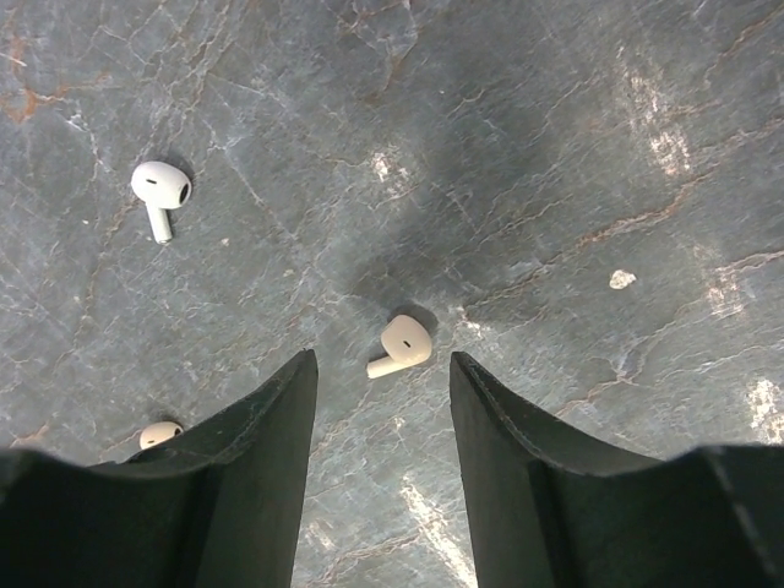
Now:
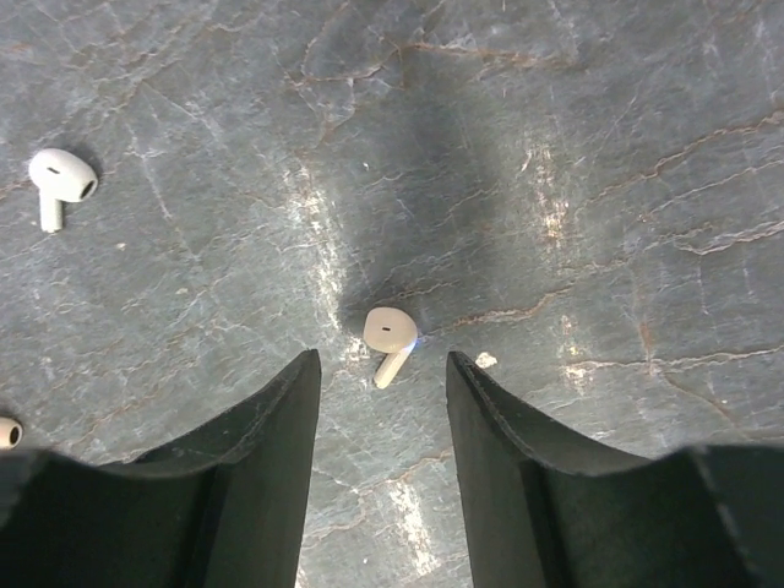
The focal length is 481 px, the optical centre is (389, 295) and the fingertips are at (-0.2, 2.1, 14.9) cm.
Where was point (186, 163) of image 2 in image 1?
[264, 143]
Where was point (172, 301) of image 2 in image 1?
[281, 285]
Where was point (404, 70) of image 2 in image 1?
out of view
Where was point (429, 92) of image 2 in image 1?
out of view
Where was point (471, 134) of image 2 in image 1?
[554, 19]
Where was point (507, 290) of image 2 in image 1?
[633, 192]
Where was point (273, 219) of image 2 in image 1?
[359, 177]
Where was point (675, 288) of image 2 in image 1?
out of view
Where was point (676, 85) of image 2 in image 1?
out of view
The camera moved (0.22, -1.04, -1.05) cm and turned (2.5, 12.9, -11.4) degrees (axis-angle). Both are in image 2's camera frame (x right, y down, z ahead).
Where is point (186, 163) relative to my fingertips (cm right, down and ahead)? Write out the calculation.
Same point in image 1: (264, 143)
Lens distortion: small
Corrected for the turn = (264, 143) rotated by (-2.5, -12.9, 11.4) degrees = (177, 120)
Disparity in y = 120 - 163 = -43 px
Pixels from centre = 120 - 295 = -175 px
Depth = (focal length × move down - pixels from centre × move ahead) / disparity = (481 × (-1.04) - (-175) × (-1.05)) / (-43) = (-500.24 - 183.75) / (-43) = -683.99 / (-43) = 15.9 cm
Right of the camera = (x - centre x) × depth / focal length = (186 - 389) × 15.9 / 481 = -6.7 cm
Down from the camera = (y - centre y) × depth / focal length = (163 - 295) × 15.9 / 481 = -4.4 cm
From the fingertips = (right, down, depth) - fingertips = (-6.7, -4.4, 15.9) - (-0.2, 2.1, 14.9) = (-6.5, -6.5, 1.0) cm
Between the fingers? no
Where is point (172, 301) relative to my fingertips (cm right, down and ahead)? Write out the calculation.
Same point in image 1: (281, 285)
Lens distortion: small
Corrected for the turn = (281, 285) rotated by (-2.5, -12.9, 11.4) degrees = (162, 272)
Disparity in y = 272 - 301 = -29 px
Pixels from centre = 272 - 295 = -23 px
Depth = (focal length × move down - pixels from centre × move ahead) / disparity = (481 × (-1.04) - (-23) × (-1.05)) / (-29) = (-500.24 - 24.15) / (-29) = -524.39 / (-29) = 18.1 cm
Right of the camera ≈ -8.3 cm
Down from the camera ≈ 0.3 cm
From the fingertips = (right, down, depth) - fingertips = (-8.3, 0.3, 18.1) - (-0.2, 2.1, 14.9) = (-8.1, -1.8, 3.2) cm
Between the fingers? no
